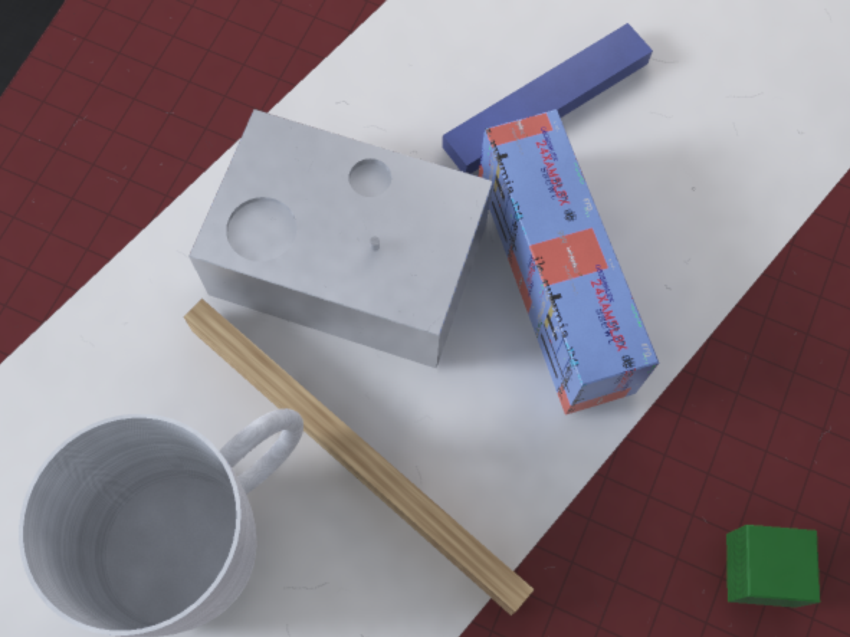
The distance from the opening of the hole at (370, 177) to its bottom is 5 mm.
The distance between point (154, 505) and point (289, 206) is 171 mm.
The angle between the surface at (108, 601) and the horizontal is 82 degrees.
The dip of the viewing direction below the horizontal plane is 70 degrees.
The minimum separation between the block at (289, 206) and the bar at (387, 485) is 10 mm.
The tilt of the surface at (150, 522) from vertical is 90 degrees.
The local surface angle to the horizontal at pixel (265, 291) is 90 degrees.
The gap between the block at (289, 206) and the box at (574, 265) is 5 mm.
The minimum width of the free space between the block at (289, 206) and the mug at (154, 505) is 60 mm.
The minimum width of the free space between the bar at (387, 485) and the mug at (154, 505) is 12 mm.
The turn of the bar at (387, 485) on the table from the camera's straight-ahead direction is 51 degrees.
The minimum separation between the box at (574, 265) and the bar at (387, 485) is 86 mm.
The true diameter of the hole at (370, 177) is 23 mm.
